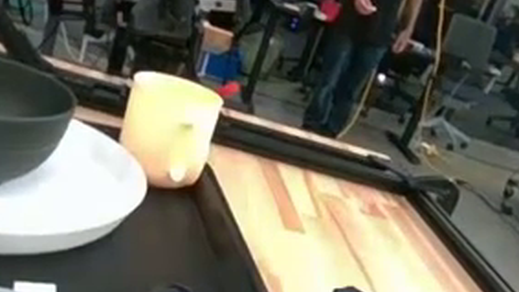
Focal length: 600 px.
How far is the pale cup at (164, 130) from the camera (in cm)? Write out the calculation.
Real size ≈ 8.3 cm
Edge pixels: (123, 119), (209, 143)
Apparent size = √((209 - 123)² + (143 - 119)²) = 89 px
Distance from the camera = focal length · real size / apparent size = 600 · 8.3 / 89 = 56.0 cm
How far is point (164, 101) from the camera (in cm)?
52.4
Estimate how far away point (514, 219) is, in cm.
386.4
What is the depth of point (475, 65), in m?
4.19
